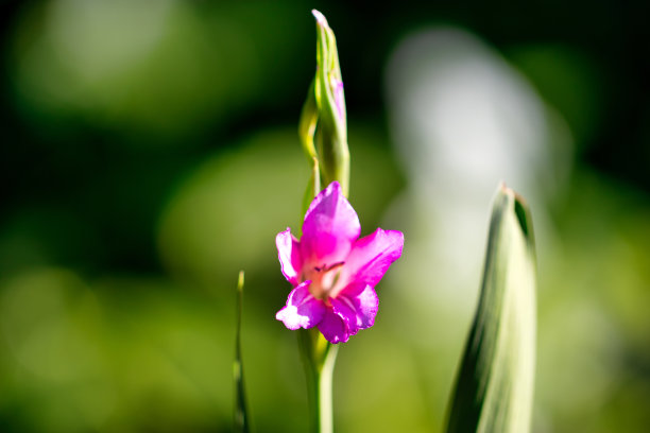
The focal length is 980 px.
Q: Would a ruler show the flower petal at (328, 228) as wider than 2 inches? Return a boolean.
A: false
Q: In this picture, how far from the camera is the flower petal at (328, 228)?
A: 13.4 inches
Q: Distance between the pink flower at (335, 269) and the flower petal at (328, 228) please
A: 0.7 inches
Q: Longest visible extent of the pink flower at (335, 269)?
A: 2.1 inches
